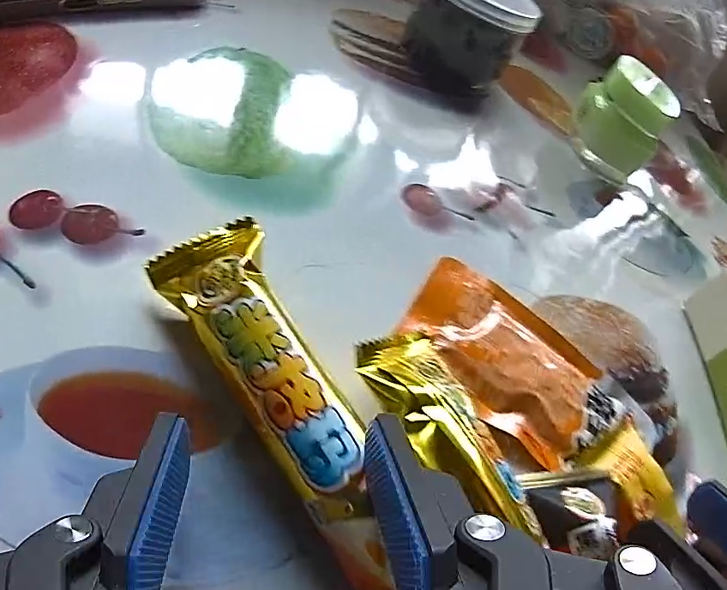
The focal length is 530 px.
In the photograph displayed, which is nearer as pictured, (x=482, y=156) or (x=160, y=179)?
(x=160, y=179)

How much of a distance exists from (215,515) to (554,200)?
22.0 centimetres

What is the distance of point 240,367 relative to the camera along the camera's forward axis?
0.434 feet

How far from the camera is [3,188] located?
0.15m

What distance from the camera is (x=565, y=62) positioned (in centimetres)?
39.3

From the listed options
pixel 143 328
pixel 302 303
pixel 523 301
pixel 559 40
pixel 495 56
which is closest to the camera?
pixel 143 328

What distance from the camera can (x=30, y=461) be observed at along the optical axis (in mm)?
112

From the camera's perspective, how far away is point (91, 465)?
11.9 cm

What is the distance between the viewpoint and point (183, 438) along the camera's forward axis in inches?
4.30

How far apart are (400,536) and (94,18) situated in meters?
0.26

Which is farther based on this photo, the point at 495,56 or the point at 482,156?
the point at 495,56

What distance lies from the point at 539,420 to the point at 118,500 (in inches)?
5.57

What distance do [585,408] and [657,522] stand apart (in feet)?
0.18

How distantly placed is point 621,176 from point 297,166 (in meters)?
0.21

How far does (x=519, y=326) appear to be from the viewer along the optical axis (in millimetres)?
193

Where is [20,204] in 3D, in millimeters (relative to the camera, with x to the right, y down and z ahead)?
(-114, -31, 149)

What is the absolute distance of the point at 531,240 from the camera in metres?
0.23

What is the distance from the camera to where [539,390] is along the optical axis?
0.590ft

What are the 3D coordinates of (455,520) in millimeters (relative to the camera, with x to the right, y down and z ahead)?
(17, 38, 83)

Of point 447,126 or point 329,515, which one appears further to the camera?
point 447,126

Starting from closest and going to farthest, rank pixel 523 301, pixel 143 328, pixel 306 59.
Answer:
pixel 143 328
pixel 523 301
pixel 306 59

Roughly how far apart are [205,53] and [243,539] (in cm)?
21.0

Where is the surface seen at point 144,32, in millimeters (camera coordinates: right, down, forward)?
(-103, -131, 220)
